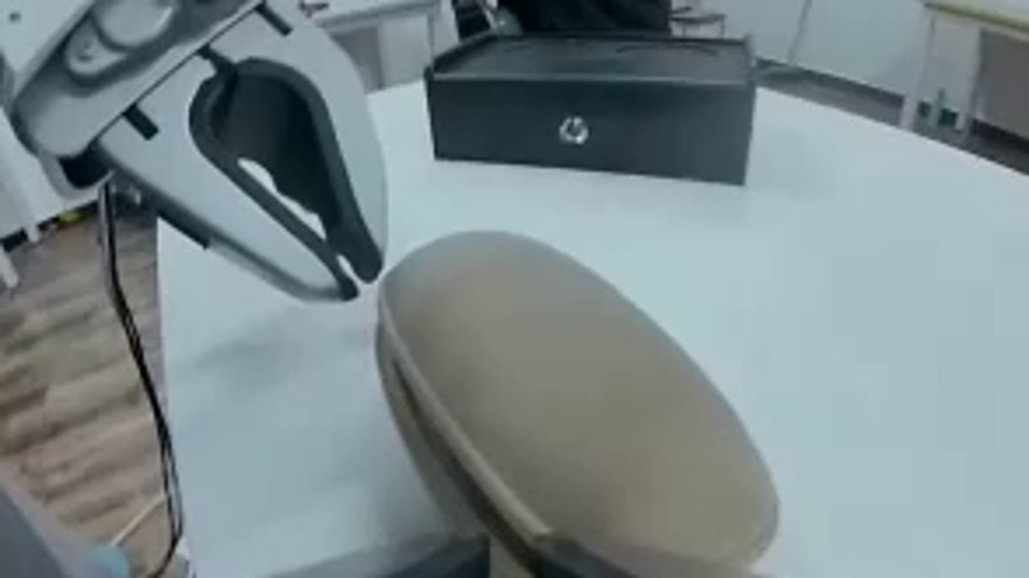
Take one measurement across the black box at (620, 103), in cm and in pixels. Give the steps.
True size ≈ 24.5 cm
Edges: (423, 86), (755, 115)
Size in pixels = √((755 − 423)² + (115 − 86)²) = 333 px
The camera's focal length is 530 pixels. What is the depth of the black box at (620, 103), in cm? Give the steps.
Depth = focal length × true size ÷ size in pixels = 530 × 24.5 ÷ 333 = 39.0 cm
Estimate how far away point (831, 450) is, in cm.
19.5
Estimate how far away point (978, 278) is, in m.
0.270
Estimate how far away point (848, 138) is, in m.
0.440
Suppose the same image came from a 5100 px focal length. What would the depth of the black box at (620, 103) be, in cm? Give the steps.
Depth = focal length × true size ÷ size in pixels = 5100 × 24.5 ÷ 333 = 375.2 cm
